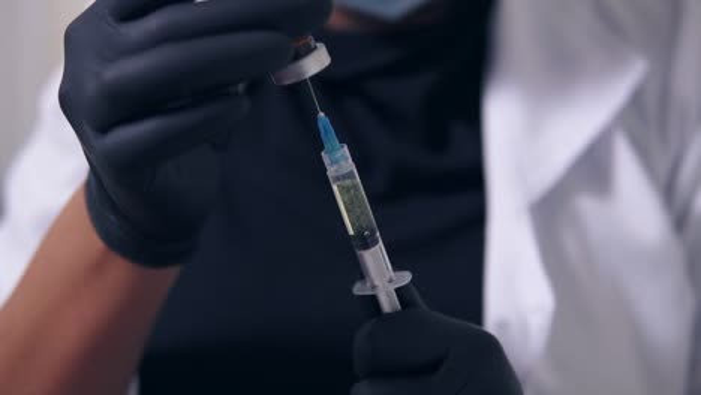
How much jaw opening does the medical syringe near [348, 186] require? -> Around 0.9 cm
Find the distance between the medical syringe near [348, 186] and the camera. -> Around 44.3 cm
